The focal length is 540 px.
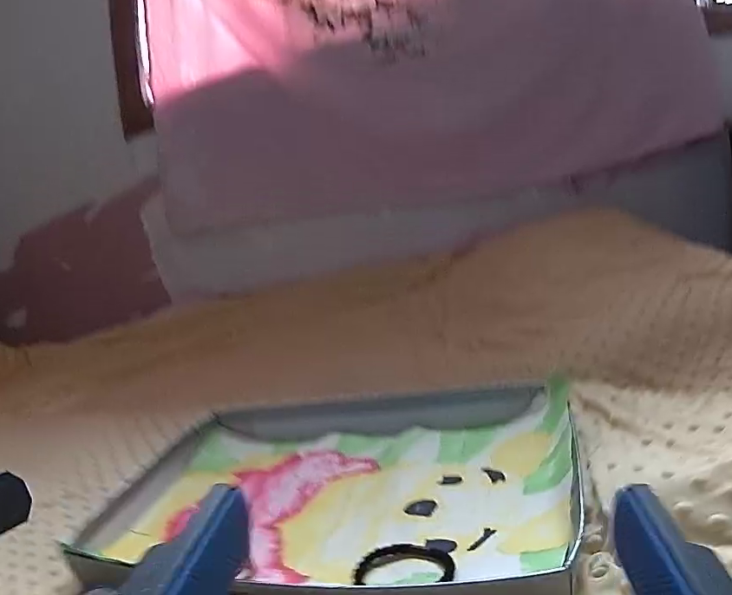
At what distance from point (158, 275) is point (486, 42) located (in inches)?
39.34

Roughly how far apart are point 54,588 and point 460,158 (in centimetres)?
105.9

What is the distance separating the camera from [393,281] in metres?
1.13

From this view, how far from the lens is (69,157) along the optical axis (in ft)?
4.36

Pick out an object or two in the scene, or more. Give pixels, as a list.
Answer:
- black ring [405,565]

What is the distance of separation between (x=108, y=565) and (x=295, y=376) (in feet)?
1.69

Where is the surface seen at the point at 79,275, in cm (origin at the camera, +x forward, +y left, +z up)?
(141.8, 85.1, 8.2)

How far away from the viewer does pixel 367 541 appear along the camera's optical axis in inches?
12.45

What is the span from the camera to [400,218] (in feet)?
3.93

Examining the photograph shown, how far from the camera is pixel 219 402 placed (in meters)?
0.72

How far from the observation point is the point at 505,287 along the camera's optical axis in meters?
0.84

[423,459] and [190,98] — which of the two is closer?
[423,459]

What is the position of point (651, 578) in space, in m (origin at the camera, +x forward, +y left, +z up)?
(0.078, -0.052, -0.051)

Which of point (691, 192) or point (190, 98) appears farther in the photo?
point (190, 98)

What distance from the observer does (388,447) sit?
17.47 inches

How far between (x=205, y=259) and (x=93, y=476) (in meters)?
0.89

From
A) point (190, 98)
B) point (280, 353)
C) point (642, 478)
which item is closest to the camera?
point (642, 478)

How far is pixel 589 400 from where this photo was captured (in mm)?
419
